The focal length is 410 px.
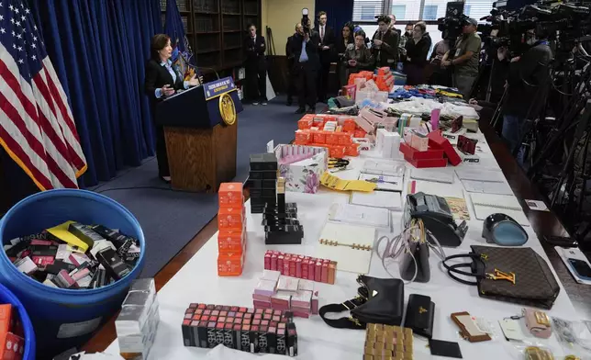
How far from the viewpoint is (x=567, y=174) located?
2799mm

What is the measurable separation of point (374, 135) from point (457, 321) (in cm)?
174

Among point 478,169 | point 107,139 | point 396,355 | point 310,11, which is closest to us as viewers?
point 396,355

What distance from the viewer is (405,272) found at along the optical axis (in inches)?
51.4

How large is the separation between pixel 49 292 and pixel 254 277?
57 centimetres

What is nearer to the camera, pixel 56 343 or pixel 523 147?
pixel 56 343

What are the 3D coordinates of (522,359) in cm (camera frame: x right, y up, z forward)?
(56, -45, 101)

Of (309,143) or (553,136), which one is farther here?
(553,136)

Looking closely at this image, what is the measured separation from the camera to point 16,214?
134 cm

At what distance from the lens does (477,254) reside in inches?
53.4

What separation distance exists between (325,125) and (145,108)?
8.43ft

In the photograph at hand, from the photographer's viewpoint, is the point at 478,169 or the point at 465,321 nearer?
the point at 465,321

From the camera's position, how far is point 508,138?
13.1ft

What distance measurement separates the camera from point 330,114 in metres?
3.22

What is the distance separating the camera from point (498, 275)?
126cm

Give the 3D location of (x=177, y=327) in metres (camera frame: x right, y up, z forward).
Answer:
(-0.32, -0.40, 1.11)

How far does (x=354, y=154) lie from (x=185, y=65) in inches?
114

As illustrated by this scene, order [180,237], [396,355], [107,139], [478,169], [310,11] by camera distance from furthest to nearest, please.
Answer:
1. [310,11]
2. [107,139]
3. [180,237]
4. [478,169]
5. [396,355]

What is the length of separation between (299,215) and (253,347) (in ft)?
2.55

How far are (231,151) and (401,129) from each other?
1.57 meters

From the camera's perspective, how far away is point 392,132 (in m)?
2.51

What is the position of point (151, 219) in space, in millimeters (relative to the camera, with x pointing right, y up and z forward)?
(-1088, -295, 3082)

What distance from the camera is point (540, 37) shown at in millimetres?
3004
